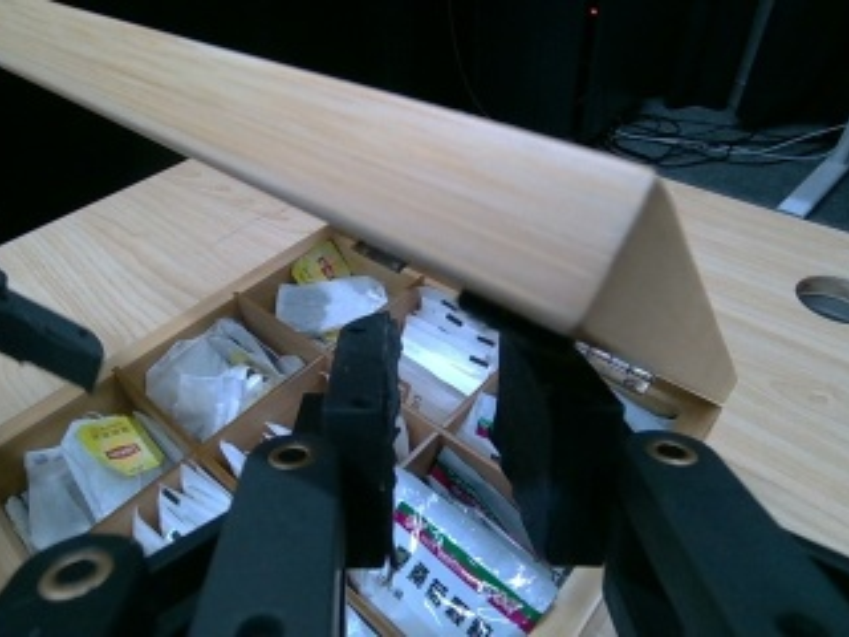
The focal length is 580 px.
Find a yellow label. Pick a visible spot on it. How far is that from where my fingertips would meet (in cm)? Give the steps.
Where the fingertips would meet: pixel (442, 351), depth ≈ 11.2 cm
Yellow label: pixel (115, 439), depth ≈ 24.8 cm
Ahead = object depth − fingertip depth = 24.8 − 11.2 = 13.6 cm
Right of the fingertips ≈ -13.0 cm
Down from the fingertips ≈ 4.6 cm
Distance = √(ahead² + right² + down²) = √(13.6² + (-13.0)² + 4.6²) = 19.4 cm
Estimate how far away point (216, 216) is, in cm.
50.1
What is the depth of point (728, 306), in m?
0.38
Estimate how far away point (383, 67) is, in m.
1.82
